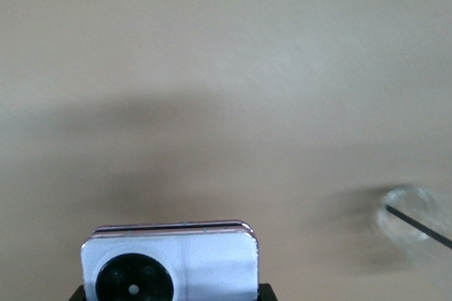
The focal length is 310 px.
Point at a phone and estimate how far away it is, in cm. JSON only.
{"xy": [172, 288], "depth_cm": 12.6}
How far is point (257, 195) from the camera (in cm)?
32.6
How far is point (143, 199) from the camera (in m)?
0.332
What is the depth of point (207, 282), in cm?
12.8
